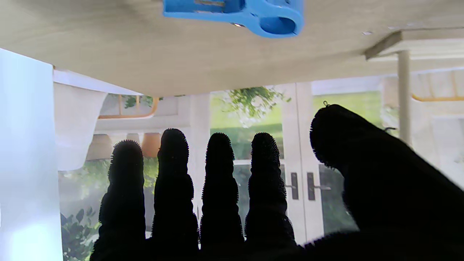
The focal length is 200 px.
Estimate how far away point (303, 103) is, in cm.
58.2
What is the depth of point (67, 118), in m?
0.556
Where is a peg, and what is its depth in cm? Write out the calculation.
Position in the image: (253, 12)
Opposite edges: (187, 19), (303, 19)
Size in the image = 303 - 187 = 116 px
Physical size ~ 11.6 cm
Depth = focal length * physical size / size in the image = 200 * 11.6 / 116 = 20.0 cm
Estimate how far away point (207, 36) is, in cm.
27.8
